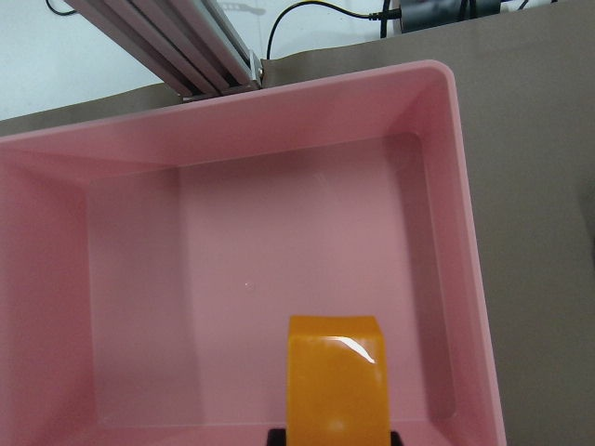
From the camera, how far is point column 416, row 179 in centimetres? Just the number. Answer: 33.5
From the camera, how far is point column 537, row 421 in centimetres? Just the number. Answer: 30.4
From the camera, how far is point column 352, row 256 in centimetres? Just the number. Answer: 34.0
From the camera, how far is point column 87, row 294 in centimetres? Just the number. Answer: 38.1
